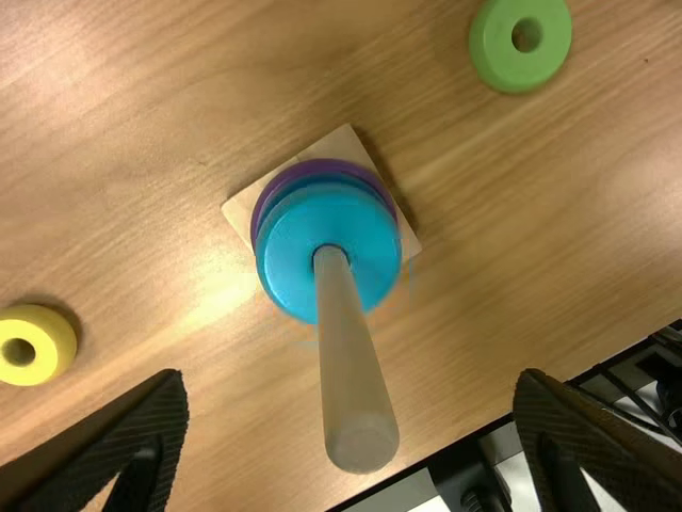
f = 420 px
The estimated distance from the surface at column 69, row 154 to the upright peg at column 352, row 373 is 8.6 inches.
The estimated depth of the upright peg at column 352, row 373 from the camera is 3.9 inches.
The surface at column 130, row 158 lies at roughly 9.2 inches from the camera.
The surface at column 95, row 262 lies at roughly 9.7 inches from the camera.
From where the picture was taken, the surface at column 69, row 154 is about 9.0 inches away.
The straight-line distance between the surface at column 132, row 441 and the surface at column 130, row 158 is 7.9 inches.
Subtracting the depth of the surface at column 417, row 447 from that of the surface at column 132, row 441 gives -9.1 inches.
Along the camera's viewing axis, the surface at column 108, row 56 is 8.6 inches out.
